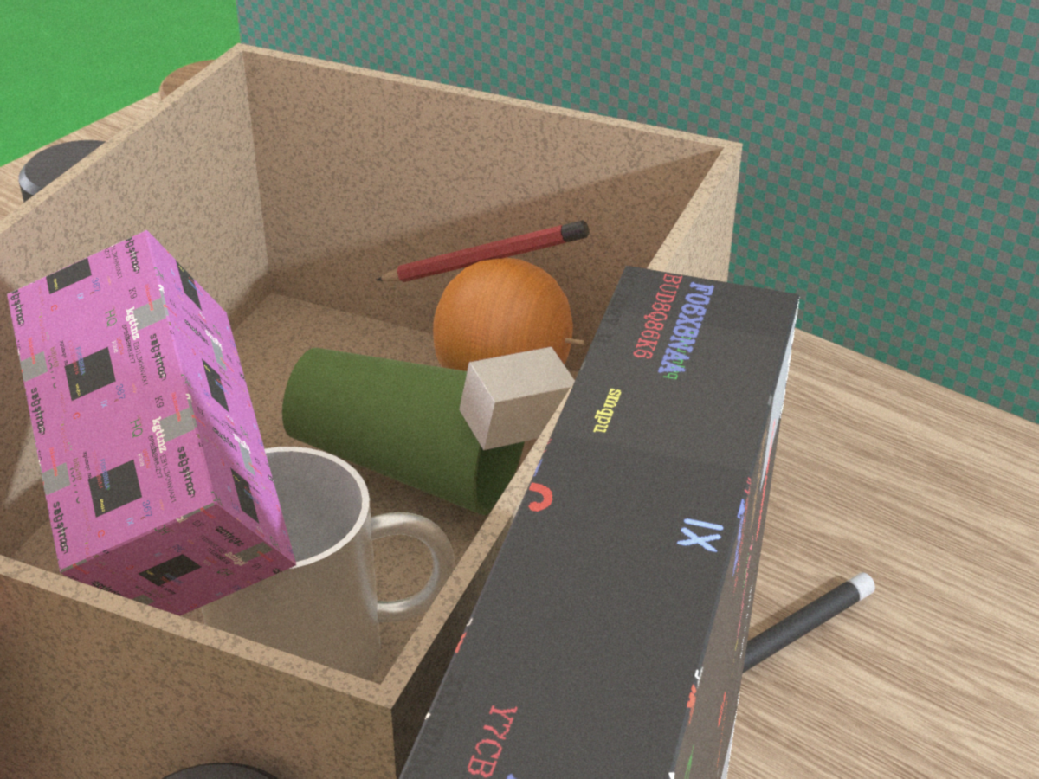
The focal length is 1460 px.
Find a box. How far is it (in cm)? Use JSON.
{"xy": [146, 431], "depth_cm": 55.4}
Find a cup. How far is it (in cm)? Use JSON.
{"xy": [396, 424], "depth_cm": 72.8}
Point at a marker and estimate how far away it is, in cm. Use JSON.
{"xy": [807, 619], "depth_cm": 70.4}
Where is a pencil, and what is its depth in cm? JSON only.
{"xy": [489, 252], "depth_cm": 78.4}
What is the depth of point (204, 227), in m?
0.840
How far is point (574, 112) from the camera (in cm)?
77.4
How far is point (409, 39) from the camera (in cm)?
110.9
